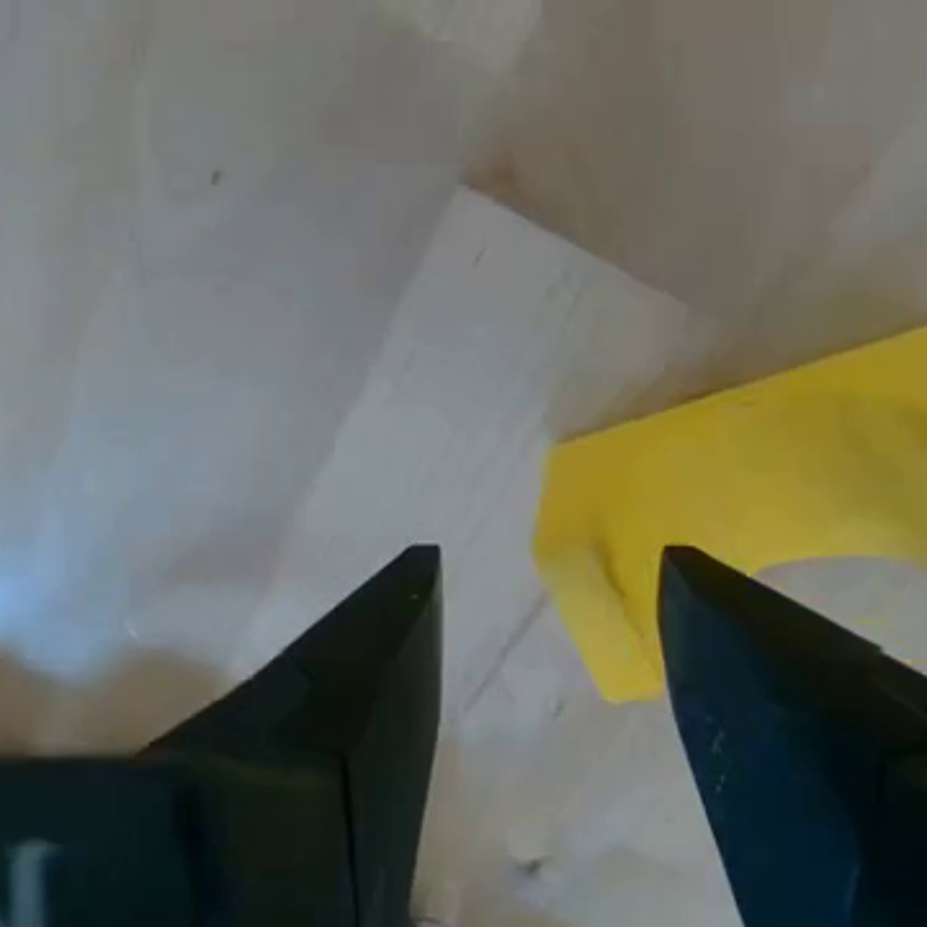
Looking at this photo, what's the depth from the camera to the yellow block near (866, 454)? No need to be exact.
113 mm
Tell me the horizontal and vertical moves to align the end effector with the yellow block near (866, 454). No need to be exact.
right by 45 mm; up by 17 mm
